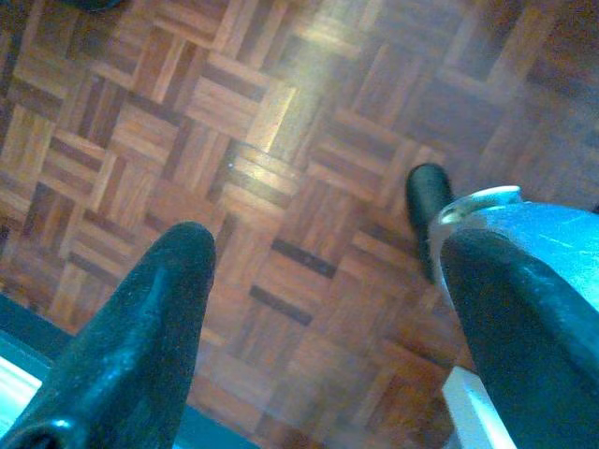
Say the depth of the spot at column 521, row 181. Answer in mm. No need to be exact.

587

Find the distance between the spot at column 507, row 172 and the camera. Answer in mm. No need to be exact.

588

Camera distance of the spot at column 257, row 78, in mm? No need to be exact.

639

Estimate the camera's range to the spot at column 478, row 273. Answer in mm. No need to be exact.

83

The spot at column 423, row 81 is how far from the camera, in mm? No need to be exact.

593

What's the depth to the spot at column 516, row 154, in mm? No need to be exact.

582

